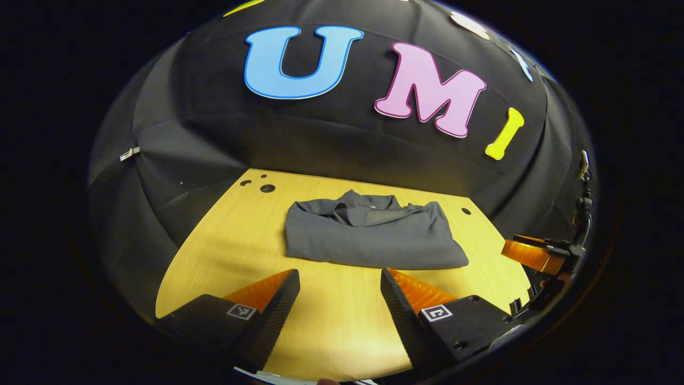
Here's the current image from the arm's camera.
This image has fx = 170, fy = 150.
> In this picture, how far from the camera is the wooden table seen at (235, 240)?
The wooden table seen at (235, 240) sits about 13.3 inches away.
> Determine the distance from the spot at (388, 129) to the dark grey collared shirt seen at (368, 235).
The distance is about 14.1 inches.
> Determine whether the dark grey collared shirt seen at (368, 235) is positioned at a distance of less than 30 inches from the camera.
yes
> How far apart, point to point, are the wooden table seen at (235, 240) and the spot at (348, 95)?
About 20.3 inches.
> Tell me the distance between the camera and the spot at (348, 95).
Depth: 15.6 inches.
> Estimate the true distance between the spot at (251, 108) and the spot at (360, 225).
Roughly 20.4 inches in a straight line.
